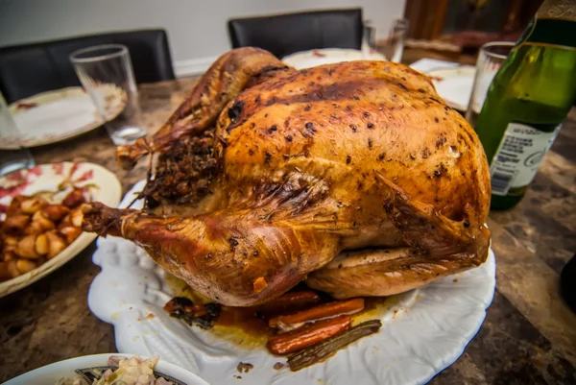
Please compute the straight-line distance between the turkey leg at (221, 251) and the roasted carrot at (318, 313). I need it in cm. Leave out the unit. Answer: 10.9
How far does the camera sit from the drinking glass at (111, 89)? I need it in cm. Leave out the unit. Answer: 61.6
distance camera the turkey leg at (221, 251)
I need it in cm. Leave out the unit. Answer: 30.1
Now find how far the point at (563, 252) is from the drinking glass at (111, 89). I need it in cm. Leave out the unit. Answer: 62.1
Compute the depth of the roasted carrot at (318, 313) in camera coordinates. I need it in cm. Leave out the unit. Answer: 35.0
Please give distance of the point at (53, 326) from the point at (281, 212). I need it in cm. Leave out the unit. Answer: 23.7
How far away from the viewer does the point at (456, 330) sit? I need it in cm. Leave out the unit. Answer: 31.1
